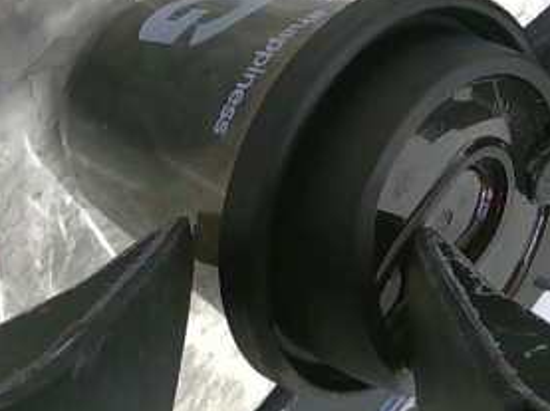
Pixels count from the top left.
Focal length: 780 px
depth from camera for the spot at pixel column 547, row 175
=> 15.7 cm or so.
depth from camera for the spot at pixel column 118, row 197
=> 17.5 cm or so.
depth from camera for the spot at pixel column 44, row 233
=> 21.4 cm or so.
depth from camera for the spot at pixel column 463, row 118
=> 13.3 cm or so.
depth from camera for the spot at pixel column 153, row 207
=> 15.9 cm or so.
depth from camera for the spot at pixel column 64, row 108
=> 20.0 cm or so.
